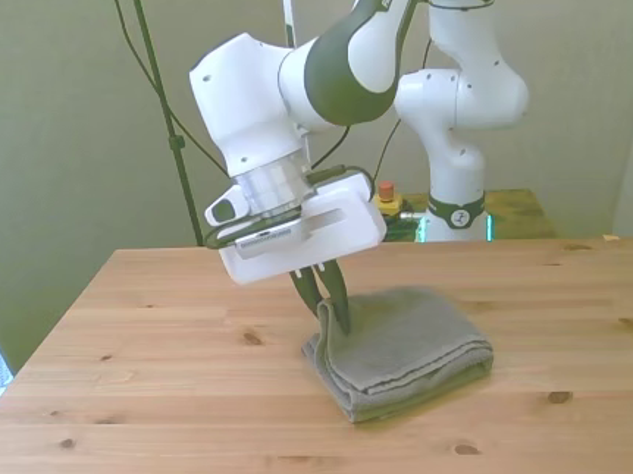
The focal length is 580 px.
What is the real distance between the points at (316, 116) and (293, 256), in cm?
15.9
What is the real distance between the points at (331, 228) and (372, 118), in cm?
12.6
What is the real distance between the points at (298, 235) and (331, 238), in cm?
3.9
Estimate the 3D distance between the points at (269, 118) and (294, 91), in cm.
4.0
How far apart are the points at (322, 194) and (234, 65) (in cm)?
15.6
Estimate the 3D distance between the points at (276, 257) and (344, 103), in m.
0.198
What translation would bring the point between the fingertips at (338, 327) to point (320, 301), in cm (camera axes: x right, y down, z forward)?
-2.1, -3.3, -0.6
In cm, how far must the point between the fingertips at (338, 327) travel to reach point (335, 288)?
6.2
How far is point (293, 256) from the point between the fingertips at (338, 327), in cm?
11.2
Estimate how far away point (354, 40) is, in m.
0.565
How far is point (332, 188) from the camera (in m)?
0.625
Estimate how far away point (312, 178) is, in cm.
63.9
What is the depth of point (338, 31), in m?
0.566
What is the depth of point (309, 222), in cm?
65.1
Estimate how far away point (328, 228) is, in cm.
64.6
